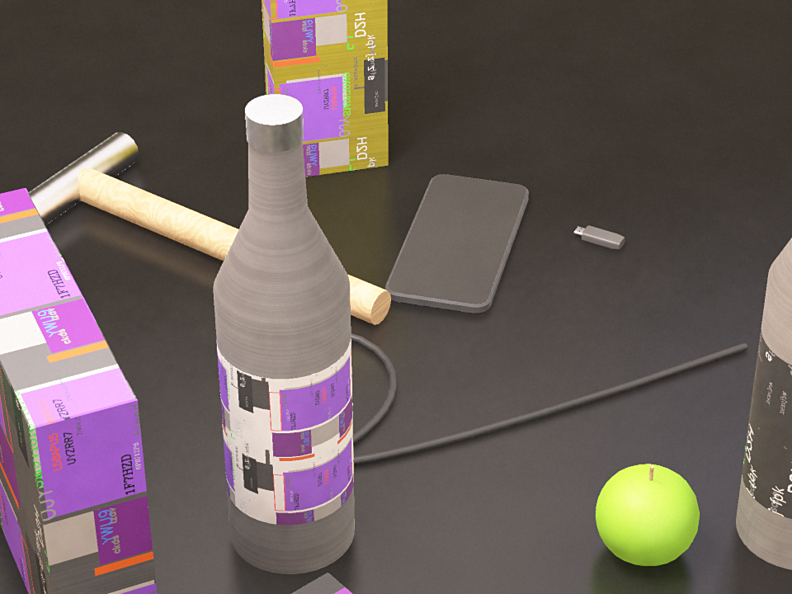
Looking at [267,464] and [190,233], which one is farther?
[190,233]

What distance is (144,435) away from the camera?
1.34 meters

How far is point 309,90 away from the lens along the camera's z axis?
5.019 ft

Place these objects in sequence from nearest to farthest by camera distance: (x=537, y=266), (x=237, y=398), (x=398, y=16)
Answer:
(x=237, y=398)
(x=537, y=266)
(x=398, y=16)

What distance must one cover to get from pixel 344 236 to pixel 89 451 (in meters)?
0.47

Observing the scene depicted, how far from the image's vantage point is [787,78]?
66.47 inches

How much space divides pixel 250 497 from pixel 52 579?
0.14 metres

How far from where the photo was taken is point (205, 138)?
63.75 inches

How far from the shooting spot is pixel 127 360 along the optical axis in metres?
1.40

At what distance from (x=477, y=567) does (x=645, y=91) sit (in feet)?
1.84

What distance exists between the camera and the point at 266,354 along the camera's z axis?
113.8 centimetres

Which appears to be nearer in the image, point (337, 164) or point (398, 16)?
point (337, 164)

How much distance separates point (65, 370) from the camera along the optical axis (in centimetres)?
109.0

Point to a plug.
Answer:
[601, 237]

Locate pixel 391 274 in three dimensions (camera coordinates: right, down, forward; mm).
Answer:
(-3, -16, 1464)

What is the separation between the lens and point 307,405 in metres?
1.16

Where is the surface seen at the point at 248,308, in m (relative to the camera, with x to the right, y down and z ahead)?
(-0.080, 0.006, 1.127)

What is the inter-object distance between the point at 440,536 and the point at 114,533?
0.23m

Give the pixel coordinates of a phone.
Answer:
[458, 244]
